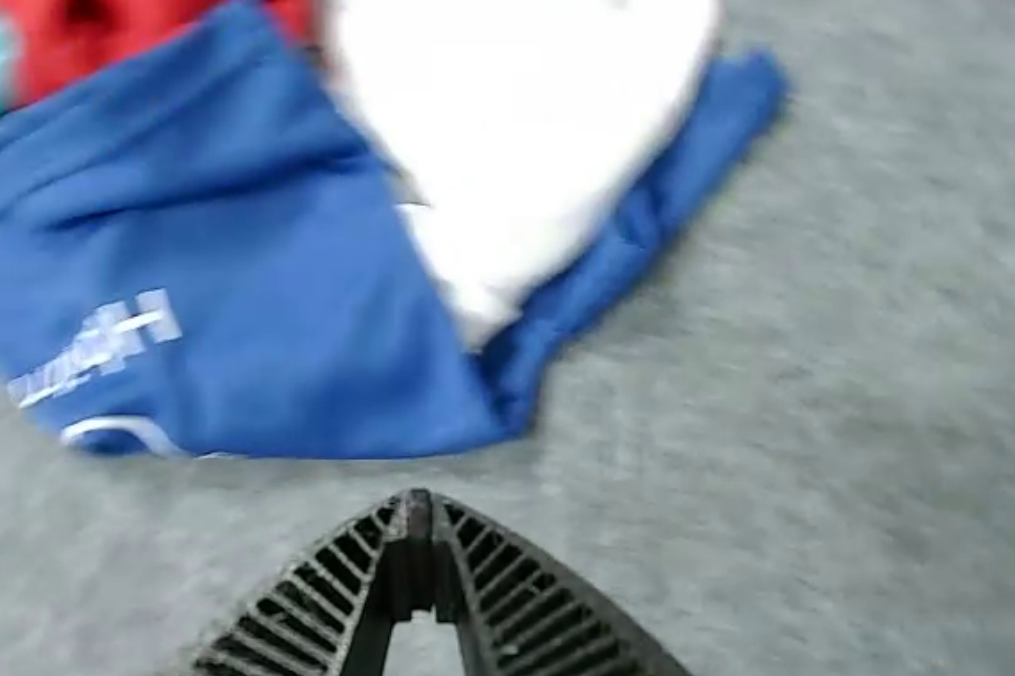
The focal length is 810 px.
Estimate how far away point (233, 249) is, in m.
0.27
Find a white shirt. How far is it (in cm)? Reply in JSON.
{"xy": [520, 95], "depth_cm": 26.2}
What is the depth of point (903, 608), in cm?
22.9
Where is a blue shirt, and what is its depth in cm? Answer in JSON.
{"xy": [233, 263], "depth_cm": 26.8}
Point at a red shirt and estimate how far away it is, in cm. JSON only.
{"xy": [125, 2], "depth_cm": 26.8}
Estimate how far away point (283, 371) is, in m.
0.26
